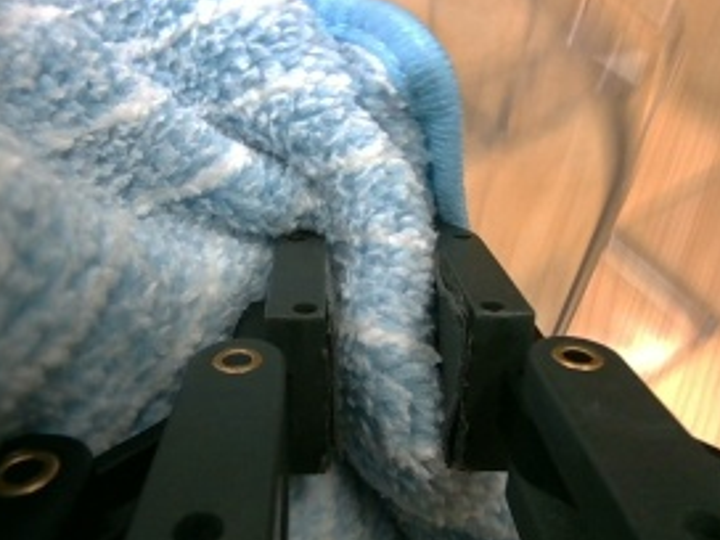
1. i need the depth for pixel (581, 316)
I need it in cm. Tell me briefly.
Pixel (581, 316) has a depth from the camera of 18.4 cm.
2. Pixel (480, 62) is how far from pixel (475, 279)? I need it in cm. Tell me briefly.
The distance of pixel (475, 279) from pixel (480, 62) is about 20.8 cm.
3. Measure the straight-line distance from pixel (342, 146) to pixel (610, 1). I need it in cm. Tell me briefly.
A string stretched from pixel (342, 146) to pixel (610, 1) would measure 26.1 cm.
